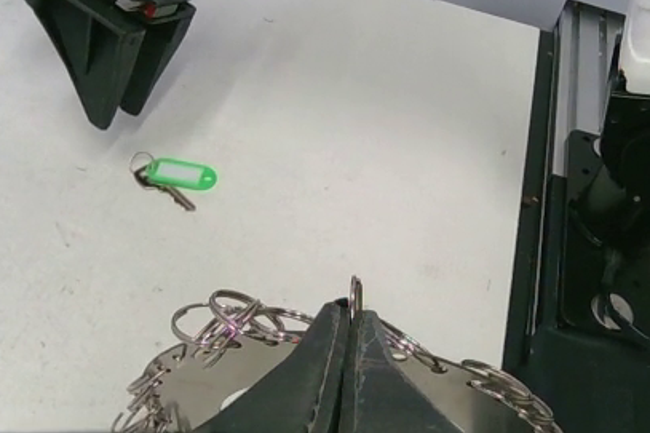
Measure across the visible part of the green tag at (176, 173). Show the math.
Actual span ~ 4.8 cm
Opposite edges: (147, 169), (215, 180)
Span in the image = sqrt((215 - 147)**2 + (180 - 169)**2) = 69 px
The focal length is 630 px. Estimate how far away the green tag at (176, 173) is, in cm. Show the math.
Distance from the camera = focal length * actual span / span in the image = 630 * 4.8 / 69 = 43.8 cm
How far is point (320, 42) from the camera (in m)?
0.563
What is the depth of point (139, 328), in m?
0.374
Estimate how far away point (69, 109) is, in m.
0.468
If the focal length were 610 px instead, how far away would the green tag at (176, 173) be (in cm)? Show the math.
Distance from the camera = focal length * actual span / span in the image = 610 * 4.8 / 69 = 42.4 cm
